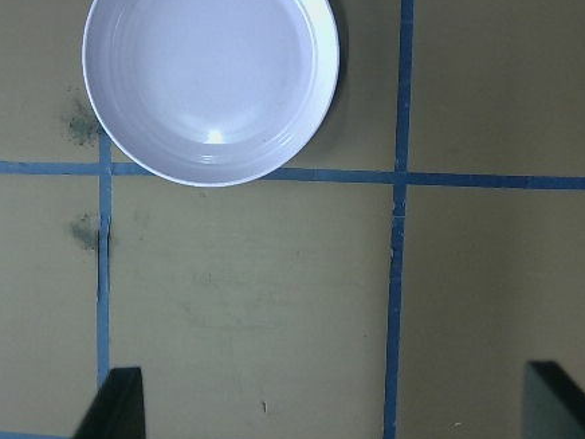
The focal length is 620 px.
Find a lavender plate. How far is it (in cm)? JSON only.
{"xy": [211, 54], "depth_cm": 49.9}
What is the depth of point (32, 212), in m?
0.525
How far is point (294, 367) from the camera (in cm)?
51.1
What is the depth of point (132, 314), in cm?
52.2
